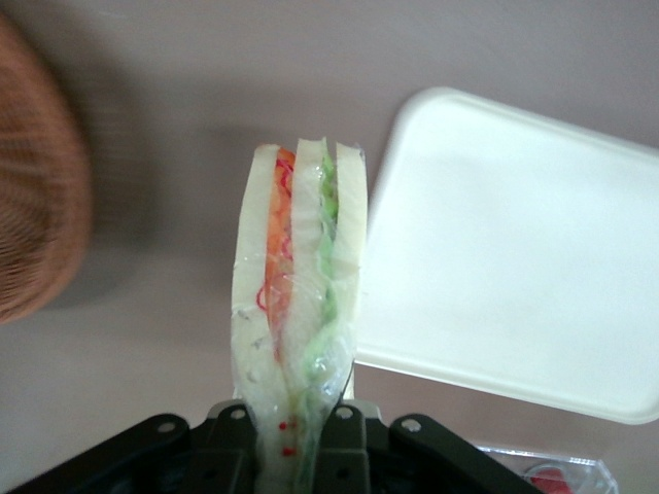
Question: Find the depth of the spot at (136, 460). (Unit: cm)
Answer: It's about 9.6 cm away.

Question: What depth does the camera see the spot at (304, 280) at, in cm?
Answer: Roughly 12.2 cm from the viewpoint.

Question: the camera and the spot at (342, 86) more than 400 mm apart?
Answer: No.

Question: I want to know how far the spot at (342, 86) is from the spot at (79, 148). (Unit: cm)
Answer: They're about 19.7 cm apart.

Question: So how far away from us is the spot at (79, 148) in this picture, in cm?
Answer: Looks like 28.5 cm.

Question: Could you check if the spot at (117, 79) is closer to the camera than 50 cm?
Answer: Yes.

